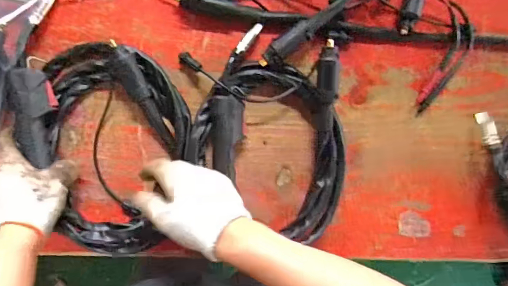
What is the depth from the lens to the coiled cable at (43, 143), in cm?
54.5
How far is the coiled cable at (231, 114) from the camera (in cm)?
58.8
